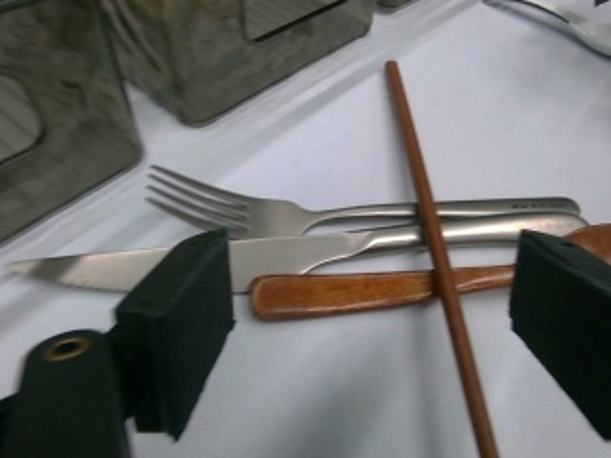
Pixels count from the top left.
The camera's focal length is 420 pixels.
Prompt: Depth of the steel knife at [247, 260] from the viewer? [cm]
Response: About 15.9 cm

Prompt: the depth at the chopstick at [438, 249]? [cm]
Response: About 15.5 cm

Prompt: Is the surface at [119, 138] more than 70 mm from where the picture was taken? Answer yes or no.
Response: Yes

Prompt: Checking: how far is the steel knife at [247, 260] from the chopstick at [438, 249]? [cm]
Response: About 7.3 cm

